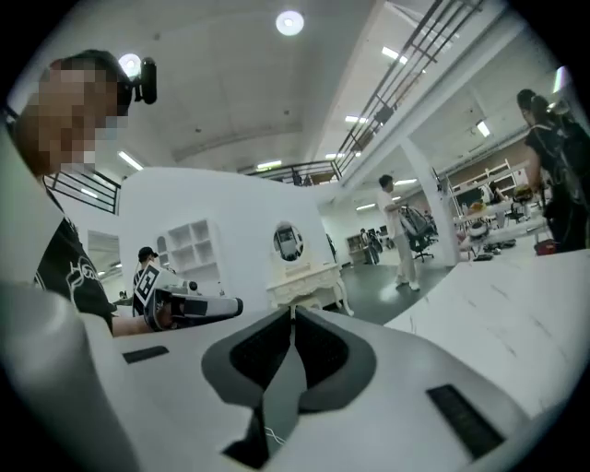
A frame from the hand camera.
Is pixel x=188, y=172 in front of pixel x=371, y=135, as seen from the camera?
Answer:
yep
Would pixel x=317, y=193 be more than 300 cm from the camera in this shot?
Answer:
yep
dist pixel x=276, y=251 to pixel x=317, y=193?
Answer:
It comes to 267 cm.
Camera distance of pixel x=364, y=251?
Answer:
Roughly 503 cm from the viewpoint.
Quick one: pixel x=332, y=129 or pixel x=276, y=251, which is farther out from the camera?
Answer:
The farther one is pixel x=332, y=129.
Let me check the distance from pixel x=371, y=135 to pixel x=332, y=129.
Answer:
Around 309 cm, point to point.
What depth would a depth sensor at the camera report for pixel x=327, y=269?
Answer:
173 cm or so.
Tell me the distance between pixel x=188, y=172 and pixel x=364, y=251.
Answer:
The distance is about 575 cm.
